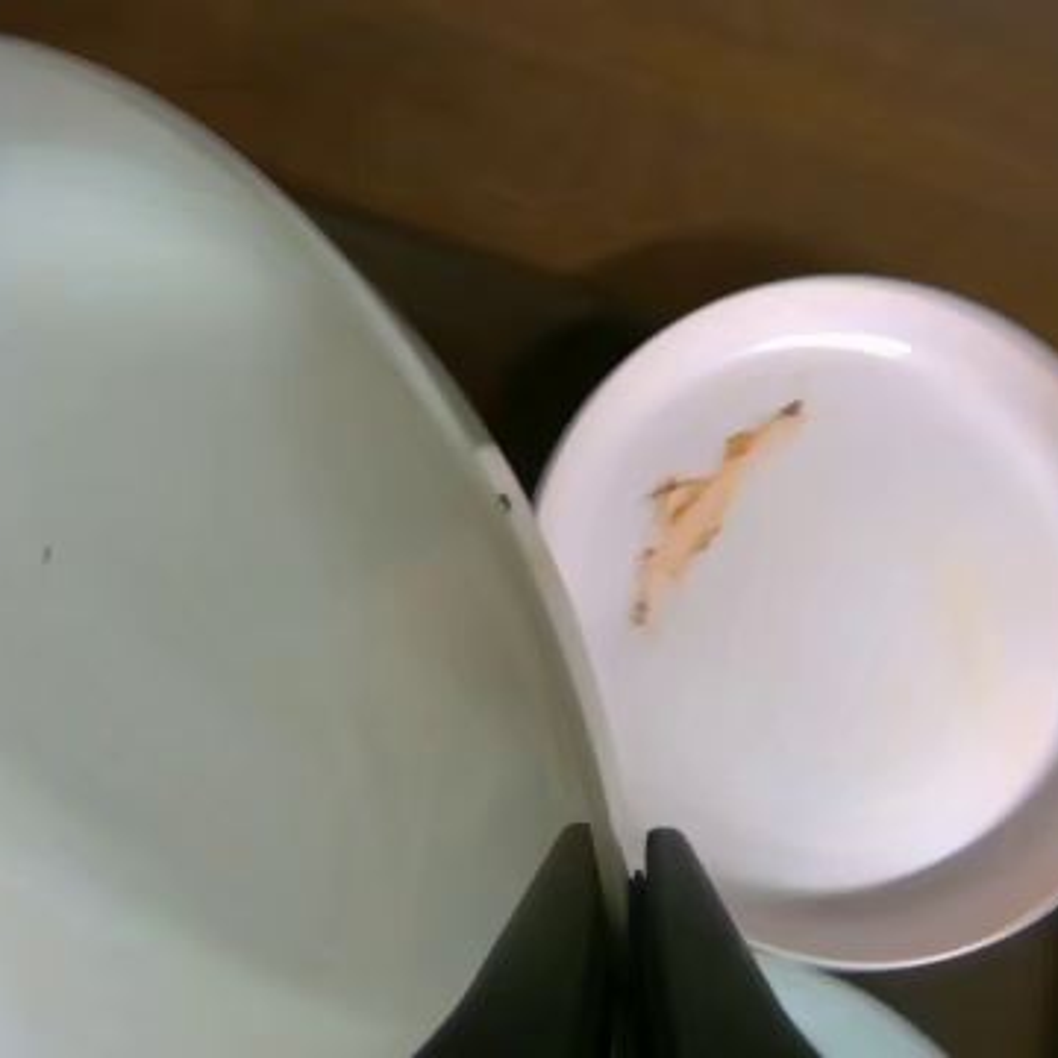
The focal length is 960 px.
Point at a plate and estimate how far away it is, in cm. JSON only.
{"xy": [853, 518], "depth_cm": 28.7}
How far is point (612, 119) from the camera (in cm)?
32.8
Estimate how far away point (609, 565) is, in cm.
26.6
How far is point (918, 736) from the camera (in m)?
0.278
